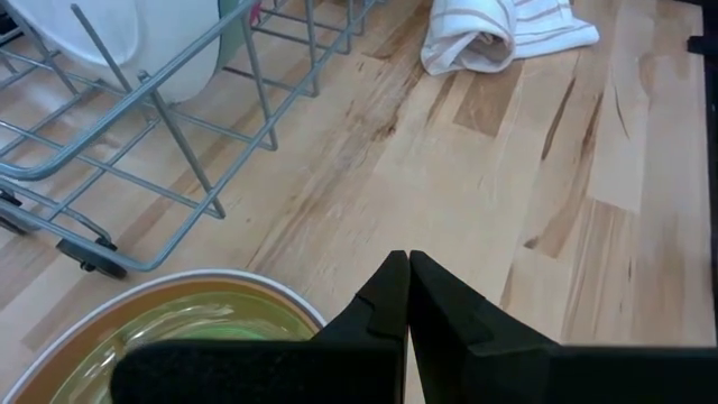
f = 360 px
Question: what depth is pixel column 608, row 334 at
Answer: 24.7 cm

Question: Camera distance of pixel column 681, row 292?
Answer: 26.5 cm

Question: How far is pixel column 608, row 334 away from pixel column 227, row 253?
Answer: 27.9 cm

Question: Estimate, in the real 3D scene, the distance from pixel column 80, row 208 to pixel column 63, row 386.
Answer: 15.3 cm

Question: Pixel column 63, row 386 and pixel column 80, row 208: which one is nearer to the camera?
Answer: Pixel column 63, row 386

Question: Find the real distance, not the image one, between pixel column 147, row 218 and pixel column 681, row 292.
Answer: 41.3 cm

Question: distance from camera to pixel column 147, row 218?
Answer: 29.1 cm

